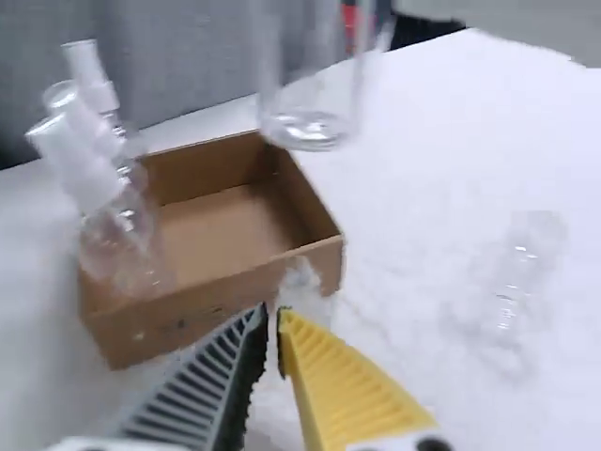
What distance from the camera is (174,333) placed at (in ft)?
0.989

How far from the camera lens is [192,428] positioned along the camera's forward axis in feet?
0.267

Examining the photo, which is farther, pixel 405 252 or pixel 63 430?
pixel 405 252

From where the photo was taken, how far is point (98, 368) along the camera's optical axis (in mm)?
300

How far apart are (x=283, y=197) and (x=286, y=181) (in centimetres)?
1.7

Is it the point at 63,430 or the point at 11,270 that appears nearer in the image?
the point at 63,430

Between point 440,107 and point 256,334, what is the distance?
47.4 cm

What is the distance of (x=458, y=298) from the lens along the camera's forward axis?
336 millimetres

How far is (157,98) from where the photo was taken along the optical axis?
0.510 m

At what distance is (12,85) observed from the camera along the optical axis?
44.7cm

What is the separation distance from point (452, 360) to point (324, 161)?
253mm

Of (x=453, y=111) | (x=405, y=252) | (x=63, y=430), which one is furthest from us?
(x=453, y=111)

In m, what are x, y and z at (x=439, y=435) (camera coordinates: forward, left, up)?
(0.079, -0.025, -0.038)

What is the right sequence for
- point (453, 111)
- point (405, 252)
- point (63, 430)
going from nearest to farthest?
point (63, 430) → point (405, 252) → point (453, 111)

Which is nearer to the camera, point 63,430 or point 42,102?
point 63,430

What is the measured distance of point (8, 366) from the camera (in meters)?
0.303

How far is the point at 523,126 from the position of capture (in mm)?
475

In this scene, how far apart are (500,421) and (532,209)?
0.204 metres

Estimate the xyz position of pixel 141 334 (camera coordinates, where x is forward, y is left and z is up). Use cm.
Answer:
(29.0, 11.0, -7.3)

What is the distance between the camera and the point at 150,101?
0.511 meters

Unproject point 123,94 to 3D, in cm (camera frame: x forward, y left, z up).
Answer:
(50.0, 21.0, 15.7)

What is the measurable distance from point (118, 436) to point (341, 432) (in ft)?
0.135

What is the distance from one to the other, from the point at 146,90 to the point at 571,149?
18.62 inches
